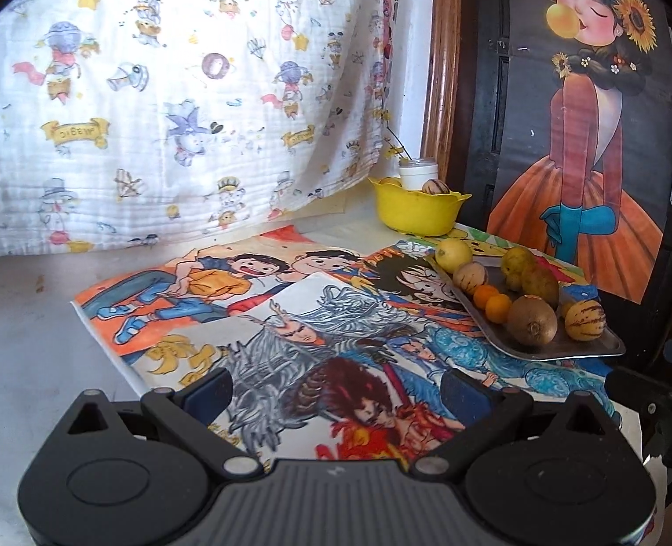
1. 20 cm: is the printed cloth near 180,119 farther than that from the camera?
Yes.
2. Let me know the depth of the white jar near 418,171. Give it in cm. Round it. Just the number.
60
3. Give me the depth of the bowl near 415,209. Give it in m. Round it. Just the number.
0.60
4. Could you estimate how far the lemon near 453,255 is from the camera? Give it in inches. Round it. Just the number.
18
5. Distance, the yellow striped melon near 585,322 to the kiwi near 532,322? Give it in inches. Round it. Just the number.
3
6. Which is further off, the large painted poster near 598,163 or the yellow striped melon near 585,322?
large painted poster
